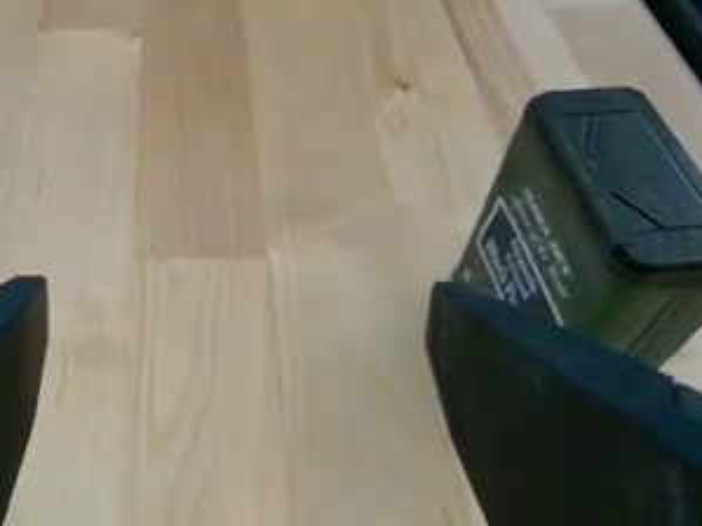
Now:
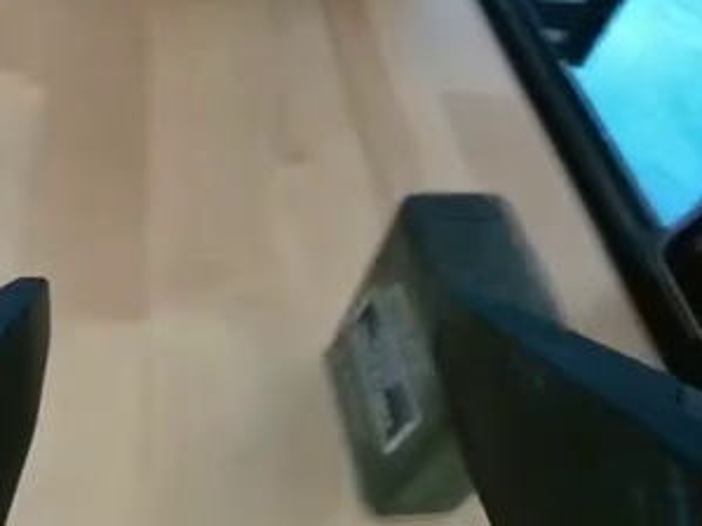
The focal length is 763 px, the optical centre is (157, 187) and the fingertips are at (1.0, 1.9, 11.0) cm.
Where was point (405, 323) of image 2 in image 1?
[540, 228]
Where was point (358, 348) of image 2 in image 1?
[488, 262]
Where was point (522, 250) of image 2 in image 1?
[666, 142]
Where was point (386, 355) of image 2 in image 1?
[519, 266]
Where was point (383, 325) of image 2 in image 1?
[514, 235]
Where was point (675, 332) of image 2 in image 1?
out of view
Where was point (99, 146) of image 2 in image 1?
[201, 91]
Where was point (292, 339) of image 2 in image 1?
[415, 260]
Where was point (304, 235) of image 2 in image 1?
[416, 160]
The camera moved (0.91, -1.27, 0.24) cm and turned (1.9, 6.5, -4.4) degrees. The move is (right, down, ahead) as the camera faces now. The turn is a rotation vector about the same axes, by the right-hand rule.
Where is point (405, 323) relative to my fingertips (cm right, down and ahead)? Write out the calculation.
Same point in image 1: (540, 228)
Lens distortion: small
Corrected for the turn = (540, 228) rotated by (-1.9, -6.5, 4.4) degrees = (433, 276)
Parallax in y = 276 - 323 = -47 px
Pixels from centre = 276 - 187 = 89 px
Depth = (focal length × move down - pixels from centre × move ahead) / parallax = (763 × (-1.27) - 89 × 0.24) / (-47) = (-969.01 - 21.36) / (-47) = -990.37 / (-47) = 21.1 cm
Right of the camera = (x - centre x) × depth / focal length = (405 - 157) × 21.1 / 763 = 6.9 cm
Down from the camera = (y - centre y) × depth / focal length = (323 - 187) × 21.1 / 763 = 3.8 cm
From the fingertips = (right, down, depth) - fingertips = (6.9, 3.8, 21.1) - (1.0, 1.9, 11.0) = (5.9, 1.9, 10.1) cm
Is that point where the fingertips would close? no
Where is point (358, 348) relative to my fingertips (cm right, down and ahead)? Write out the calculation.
Same point in image 1: (488, 262)
Lens distortion: small
Corrected for the turn = (488, 262) rotated by (-1.9, -6.5, 4.4) degrees = (383, 305)
Parallax in y = 305 - 348 = -43 px
Pixels from centre = 305 - 187 = 118 px
Depth = (focal length × move down - pixels from centre × move ahead) / parallax = (763 × (-1.27) - 118 × 0.24) / (-43) = (-969.01 - 28.32) / (-43) = -997.33 / (-43) = 23.2 cm
Right of the camera = (x - centre x) × depth / focal length = (358 - 157) × 23.2 / 763 = 6.1 cm
Down from the camera = (y - centre y) × depth / focal length = (348 - 187) × 23.2 / 763 = 4.9 cm
From the fingertips = (right, down, depth) - fingertips = (6.1, 4.9, 23.2) - (1.0, 1.9, 11.0) = (5.1, 3.0, 12.2) cm
Is that point where the fingertips would close? no
